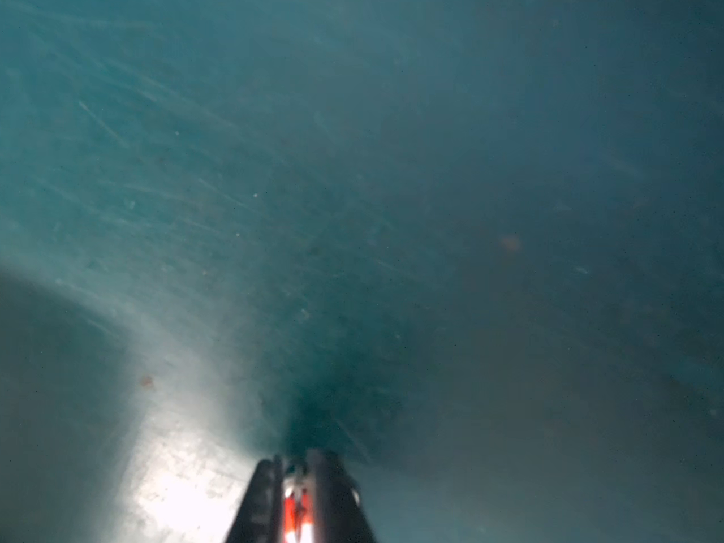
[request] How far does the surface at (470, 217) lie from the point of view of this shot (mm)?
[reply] Depth: 104 mm.
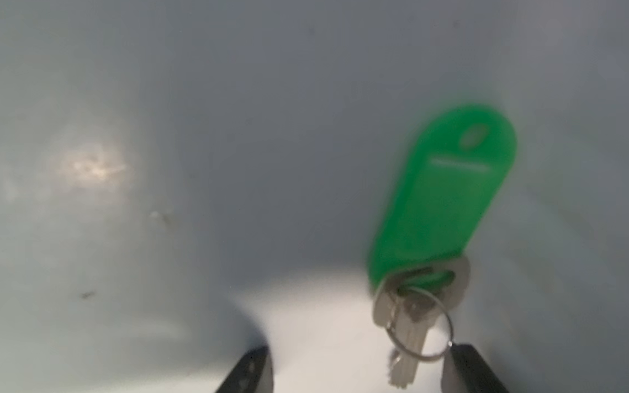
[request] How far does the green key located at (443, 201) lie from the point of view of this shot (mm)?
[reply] Depth: 77 mm.
